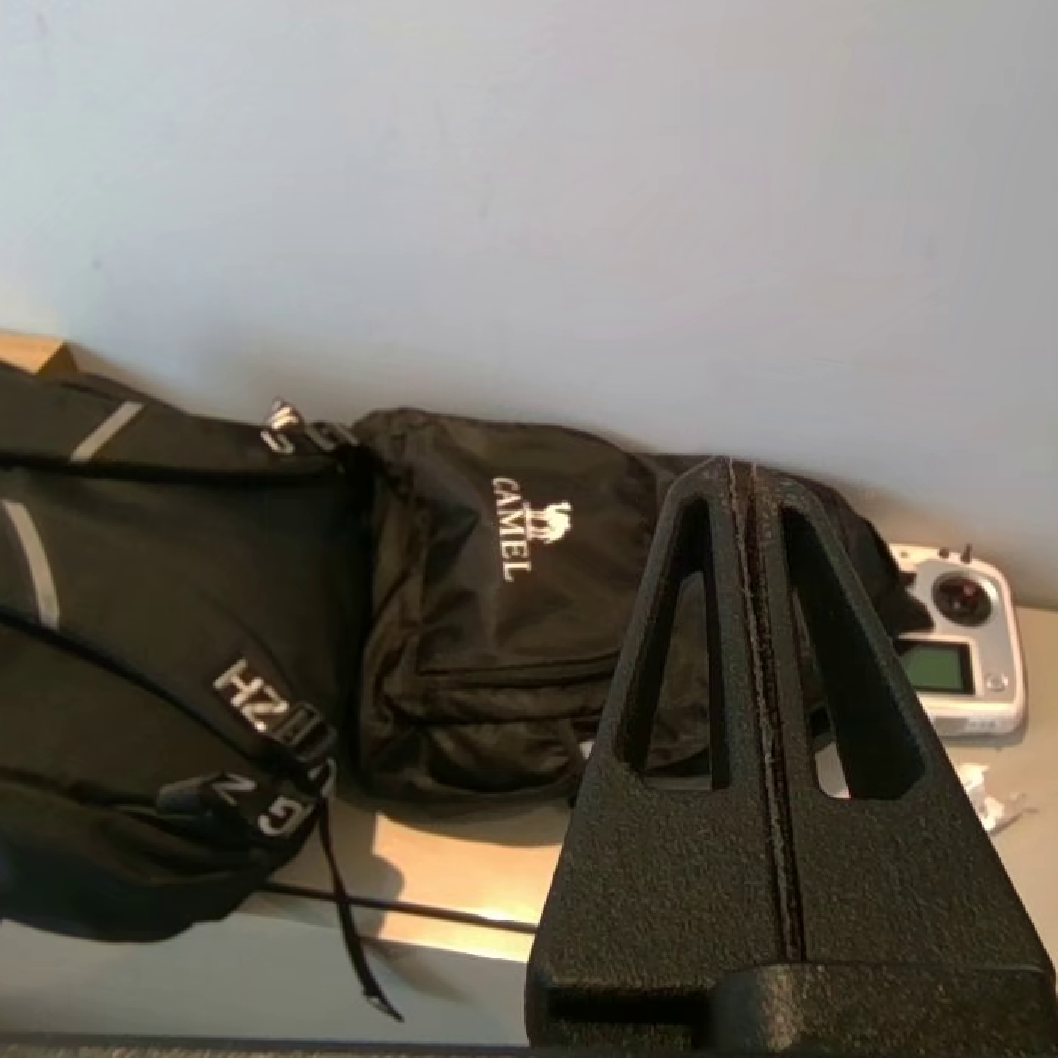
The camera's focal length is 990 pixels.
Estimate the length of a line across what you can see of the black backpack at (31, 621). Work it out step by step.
Real size ≈ 31.3 cm
Edges: (31, 375), (31, 924)
Size in pixels = 924 − 375 = 549 px
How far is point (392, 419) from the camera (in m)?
0.730
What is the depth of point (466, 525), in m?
0.672
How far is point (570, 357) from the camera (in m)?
0.711
